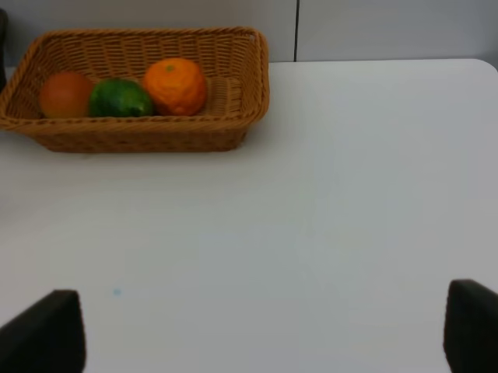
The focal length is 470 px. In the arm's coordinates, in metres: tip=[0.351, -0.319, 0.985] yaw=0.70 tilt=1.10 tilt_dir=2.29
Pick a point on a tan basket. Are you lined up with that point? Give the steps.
Tan basket: at (139, 134)
Going straight down, the gripper lands: below the picture
Error right in the picture: about -0.131 m
Error up in the picture: about 0.325 m
Picture right, in the arm's axes = (cos(yaw), sin(yaw)) = (cos(0.70), sin(0.70)) = (0.765, 0.644)
Picture up, in the arm's axes = (-sin(yaw), cos(yaw)) = (-0.644, 0.765)
Move = error right * picture right + error up * picture up = -0.131 * (0.765, 0.644) + 0.325 * (-0.644, 0.765) = (-0.310, 0.164) m
New position = tip + move = (0.351, -0.319) + (-0.310, 0.164) = (0.041, -0.155) m
Length of the move = sqrt((-0.310)^2 + 0.164^2) = 0.351 m
Lined up (within 0.02 m)? 0.351 >= 0.02, so no
